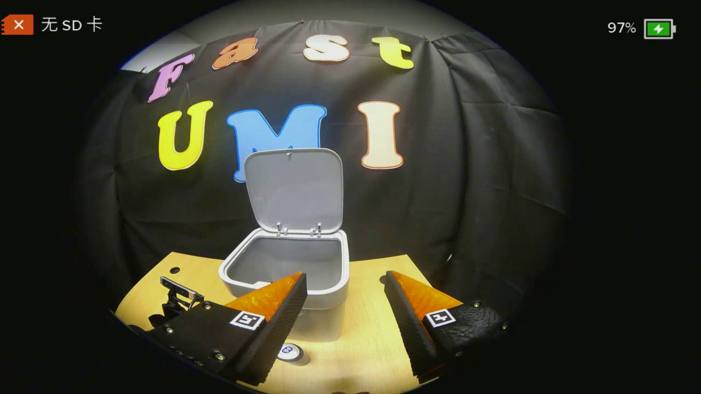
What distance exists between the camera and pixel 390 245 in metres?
0.734

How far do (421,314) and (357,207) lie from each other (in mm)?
580

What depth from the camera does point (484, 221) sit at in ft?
1.821

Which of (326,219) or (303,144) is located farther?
(303,144)

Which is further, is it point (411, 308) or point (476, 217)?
point (476, 217)

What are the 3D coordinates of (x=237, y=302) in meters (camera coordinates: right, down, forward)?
(-0.070, 0.073, 0.076)

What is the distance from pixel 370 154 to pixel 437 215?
430mm

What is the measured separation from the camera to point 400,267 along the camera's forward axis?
2.063 feet

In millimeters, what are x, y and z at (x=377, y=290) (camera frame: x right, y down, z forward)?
(98, 337, 505)

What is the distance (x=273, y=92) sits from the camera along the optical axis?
0.454 meters

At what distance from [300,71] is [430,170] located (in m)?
0.665

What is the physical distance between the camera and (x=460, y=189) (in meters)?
0.676

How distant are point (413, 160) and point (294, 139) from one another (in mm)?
446

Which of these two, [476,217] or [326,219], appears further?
[476,217]

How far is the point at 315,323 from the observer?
22.1 cm

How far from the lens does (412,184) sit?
26.11 inches

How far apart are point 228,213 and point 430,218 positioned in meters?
0.833

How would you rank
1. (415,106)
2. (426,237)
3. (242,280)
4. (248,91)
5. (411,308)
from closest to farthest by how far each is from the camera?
(411,308) < (242,280) < (248,91) < (415,106) < (426,237)

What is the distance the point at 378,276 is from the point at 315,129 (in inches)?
24.60

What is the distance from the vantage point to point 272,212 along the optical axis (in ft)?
1.143

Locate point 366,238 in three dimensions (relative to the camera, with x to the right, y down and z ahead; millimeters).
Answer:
(77, 175, 698)

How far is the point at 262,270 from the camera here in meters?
0.335

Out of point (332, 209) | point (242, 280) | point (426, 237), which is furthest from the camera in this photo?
point (426, 237)
